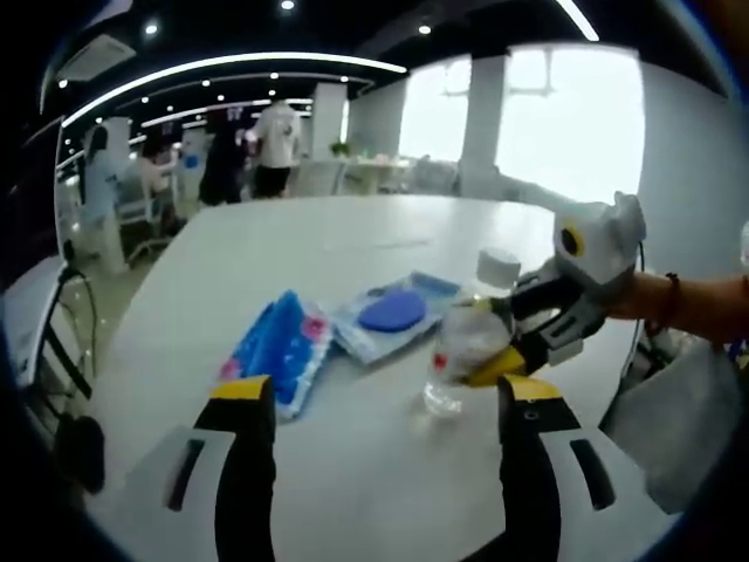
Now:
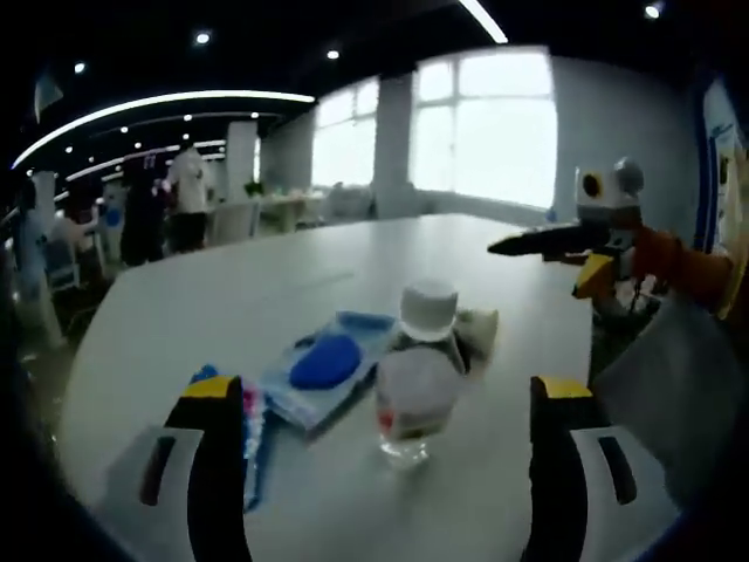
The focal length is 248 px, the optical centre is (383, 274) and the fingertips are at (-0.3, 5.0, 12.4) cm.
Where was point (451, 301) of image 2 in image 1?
[512, 268]
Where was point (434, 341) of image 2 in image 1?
[496, 300]
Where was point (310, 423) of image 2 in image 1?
[369, 358]
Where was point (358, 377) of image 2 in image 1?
[419, 330]
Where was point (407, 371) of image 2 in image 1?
[467, 327]
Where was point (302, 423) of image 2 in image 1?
[361, 357]
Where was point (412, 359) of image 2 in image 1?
[474, 317]
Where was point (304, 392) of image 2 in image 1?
[368, 332]
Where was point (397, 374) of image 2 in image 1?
[457, 328]
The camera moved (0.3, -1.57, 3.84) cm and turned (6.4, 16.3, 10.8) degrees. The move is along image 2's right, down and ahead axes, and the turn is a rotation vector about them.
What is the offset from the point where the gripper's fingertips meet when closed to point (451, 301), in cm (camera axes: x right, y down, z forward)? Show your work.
In image 1: (512, 268)
Lens distortion: too large to triangulate
Depth ≈ 13.3 cm
Right of the camera = (x - centre x) · depth / focal length = (451 - 383) · 13.3 / 248 = 3.6 cm
Down from the camera = (y - centre y) · depth / focal length = (301 - 274) · 13.3 / 248 = 1.4 cm
Offset = (right, down, depth) - fingertips = (3.6, 1.4, 13.3) - (-0.3, 5.0, 12.4) = (3.9, -3.6, 0.9) cm
Between the fingers? no
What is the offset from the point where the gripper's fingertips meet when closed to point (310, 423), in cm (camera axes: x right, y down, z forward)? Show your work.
In image 1: (369, 358)
Lens distortion: too large to triangulate
Depth ≈ 20.6 cm
Right of the camera ≈ -7.2 cm
Down from the camera ≈ 14.7 cm
Offset = (right, down, depth) - fingertips = (-7.2, 14.7, 20.6) - (-0.3, 5.0, 12.4) = (-6.9, 9.7, 8.2) cm
Between the fingers? no
